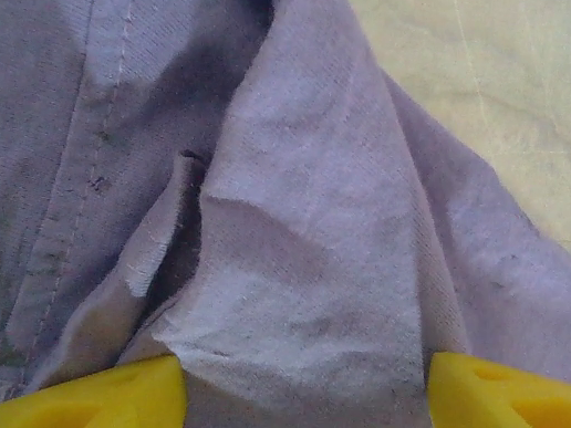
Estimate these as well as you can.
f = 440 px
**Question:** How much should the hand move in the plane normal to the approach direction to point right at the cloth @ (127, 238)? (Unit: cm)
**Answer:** Left 3.5 centimetres / up 3.0 centimetres

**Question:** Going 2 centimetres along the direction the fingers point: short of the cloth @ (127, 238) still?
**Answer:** No

